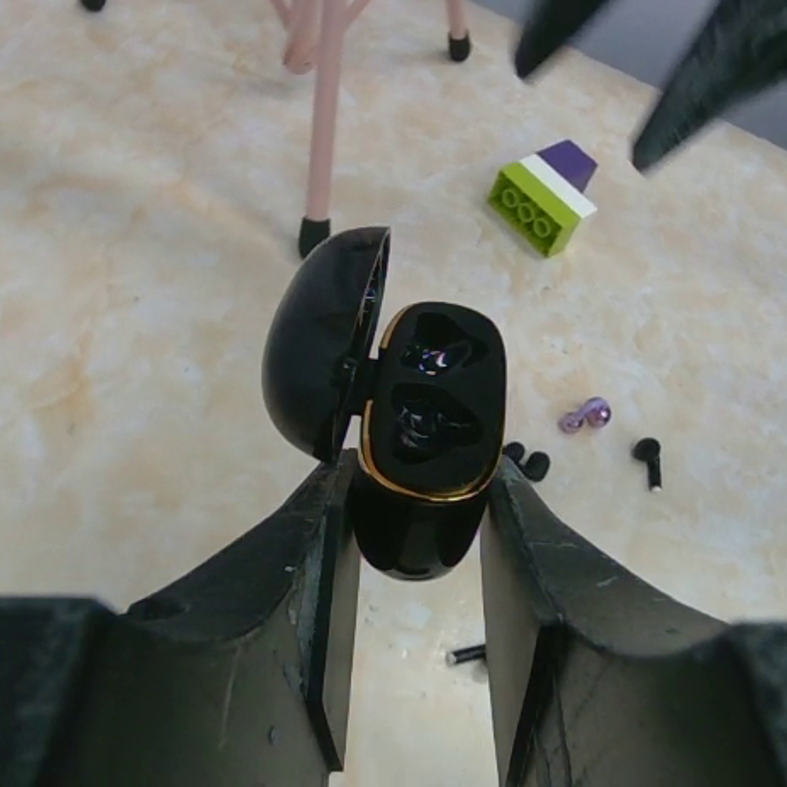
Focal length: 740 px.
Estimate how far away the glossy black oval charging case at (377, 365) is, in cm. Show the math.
True size ~ 5.0 cm
Edge pixels: (307, 260), (480, 517)
Size in pixels = sqrt((480 - 307)**2 + (517 - 260)**2) = 310 px
Depth = focal length * true size / size in pixels = 740 * 5.0 / 310 = 11.9 cm
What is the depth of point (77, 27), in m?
0.533
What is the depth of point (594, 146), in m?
0.609
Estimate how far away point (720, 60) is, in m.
0.165
